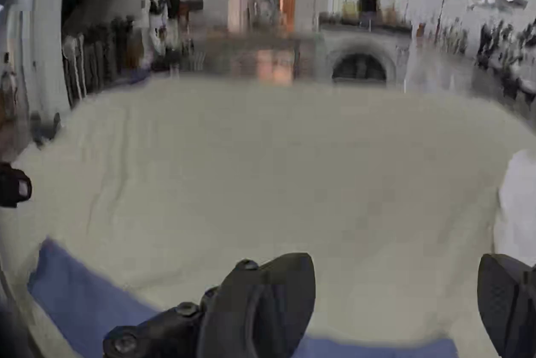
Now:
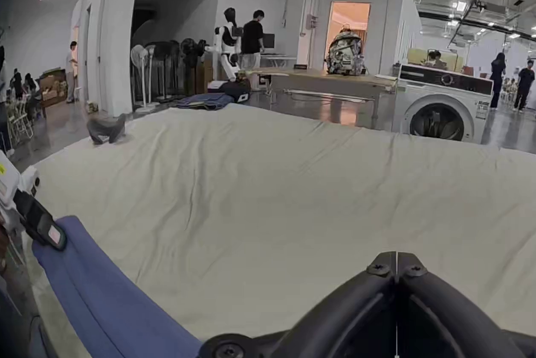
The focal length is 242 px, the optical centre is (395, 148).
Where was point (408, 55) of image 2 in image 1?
[343, 7]
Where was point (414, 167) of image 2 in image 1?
[315, 110]
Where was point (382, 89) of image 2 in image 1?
[301, 40]
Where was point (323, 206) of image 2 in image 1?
[220, 155]
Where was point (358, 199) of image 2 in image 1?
[253, 144]
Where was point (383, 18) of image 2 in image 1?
out of view
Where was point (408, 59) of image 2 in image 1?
[343, 9]
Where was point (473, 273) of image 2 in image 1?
[350, 203]
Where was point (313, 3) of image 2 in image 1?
out of view
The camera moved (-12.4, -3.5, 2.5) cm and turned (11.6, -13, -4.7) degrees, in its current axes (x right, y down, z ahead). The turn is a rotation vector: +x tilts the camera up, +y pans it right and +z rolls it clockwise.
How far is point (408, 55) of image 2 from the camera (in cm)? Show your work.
Match in image 1: (343, 7)
Lens distortion: too large to triangulate
Depth ≈ 726.9 cm
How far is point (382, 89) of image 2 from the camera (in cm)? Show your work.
Match in image 1: (301, 40)
Lens distortion: too large to triangulate
Depth ≈ 144.4 cm
